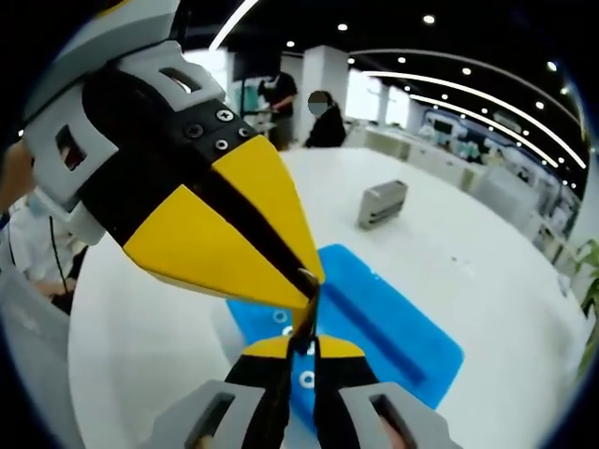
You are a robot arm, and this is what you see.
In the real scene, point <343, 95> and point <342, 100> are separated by 0.10m, point to point.
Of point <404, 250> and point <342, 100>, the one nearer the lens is point <404, 250>.
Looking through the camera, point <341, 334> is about 0.18m away.
